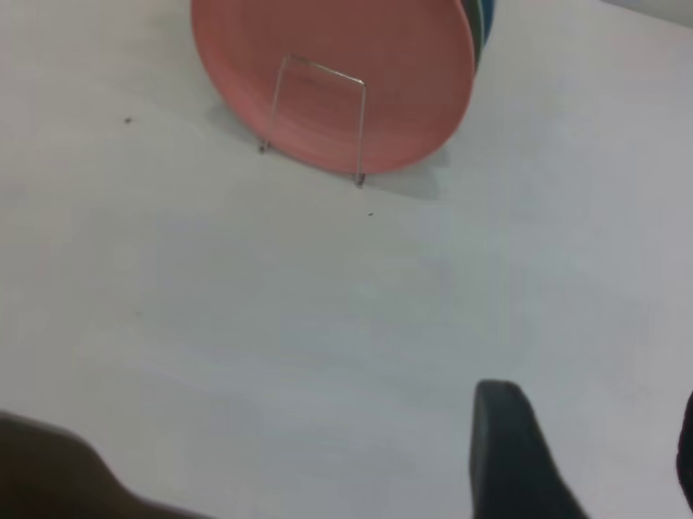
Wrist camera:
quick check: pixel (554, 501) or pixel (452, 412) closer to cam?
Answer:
pixel (554, 501)
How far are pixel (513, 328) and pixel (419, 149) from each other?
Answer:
approximately 15.1cm
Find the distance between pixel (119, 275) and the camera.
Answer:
approximately 46.1cm
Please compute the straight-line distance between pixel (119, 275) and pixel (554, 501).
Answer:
approximately 41.7cm
